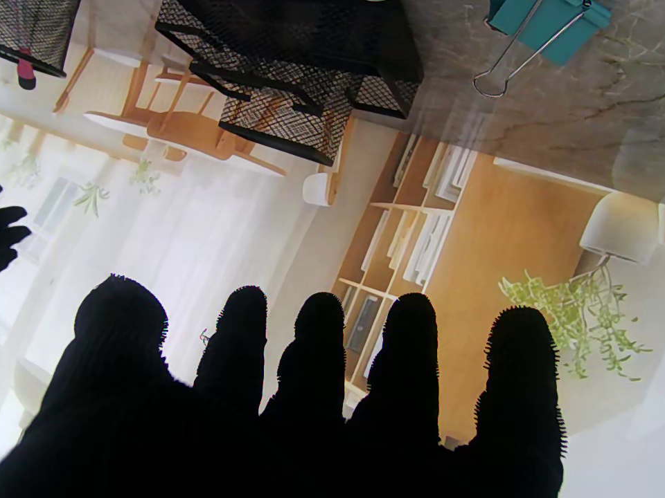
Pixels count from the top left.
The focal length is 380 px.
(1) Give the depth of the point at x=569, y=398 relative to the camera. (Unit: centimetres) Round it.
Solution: 47cm.
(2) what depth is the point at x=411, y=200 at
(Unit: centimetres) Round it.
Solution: 52cm.
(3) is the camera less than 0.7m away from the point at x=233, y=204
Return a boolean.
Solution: True
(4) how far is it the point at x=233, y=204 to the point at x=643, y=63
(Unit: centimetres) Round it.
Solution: 46cm.
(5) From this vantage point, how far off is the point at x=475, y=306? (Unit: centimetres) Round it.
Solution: 49cm.
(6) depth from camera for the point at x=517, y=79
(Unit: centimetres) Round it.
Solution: 29cm.
